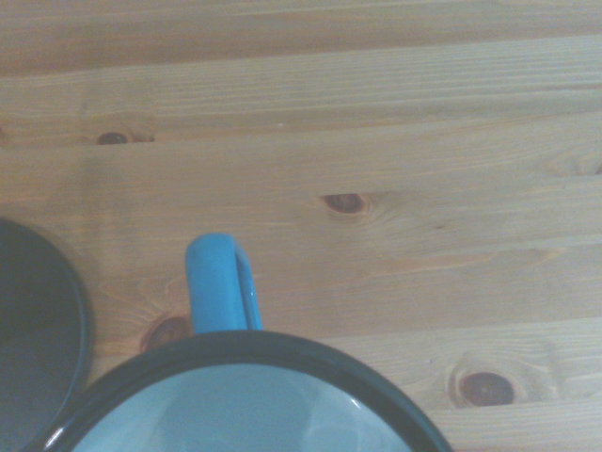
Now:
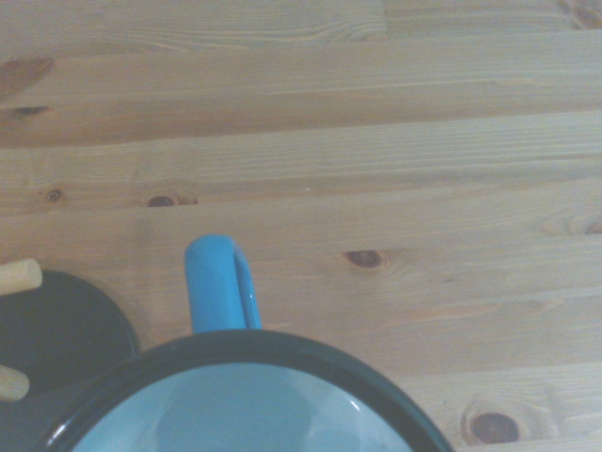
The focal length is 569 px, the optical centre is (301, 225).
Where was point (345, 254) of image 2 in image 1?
[323, 198]
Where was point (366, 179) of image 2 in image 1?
[348, 113]
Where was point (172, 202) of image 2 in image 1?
[125, 140]
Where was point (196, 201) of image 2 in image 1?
[152, 139]
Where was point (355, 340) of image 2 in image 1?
[332, 293]
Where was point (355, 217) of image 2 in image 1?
[334, 156]
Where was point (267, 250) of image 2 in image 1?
[234, 193]
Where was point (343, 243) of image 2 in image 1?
[321, 185]
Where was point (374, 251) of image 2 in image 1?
[356, 195]
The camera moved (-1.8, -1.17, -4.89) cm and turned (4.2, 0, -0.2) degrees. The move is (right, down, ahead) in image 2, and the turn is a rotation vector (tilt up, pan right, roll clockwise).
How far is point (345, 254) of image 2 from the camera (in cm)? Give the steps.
Match in image 1: (323, 198)
Lens distortion: small
With the camera's turn undone = (323, 198) rotated by (-4.2, 0, 0.2) degrees = (323, 240)
Parallax in x = 323 - 345 = -22 px
Pixels from centre = 323 - 301 = 22 px
Depth = (focal length × move right - pixels from centre × move ahead) / parallax = (569 × (-1.8) - 22 × (-4.89)) / (-22) = (-1024.2 - (-107.58)) / (-22) = -916.62 / (-22) = 41.7 cm
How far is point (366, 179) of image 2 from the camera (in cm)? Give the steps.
Match in image 1: (348, 113)
Lens distortion: small
With the camera's turn undone = (348, 113) rotated by (-4.2, 0, 0.2) degrees = (348, 156)
Parallax in y = 156 - 179 = -23 px
Pixels from centre = 156 - 225 = -69 px
Depth = (focal length × move down - pixels from centre × move ahead) / parallax = (569 × (-1.17) - (-69) × (-4.89)) / (-23) = (-665.73 - 337.41) / (-23) = -1003.14 / (-23) = 43.6 cm
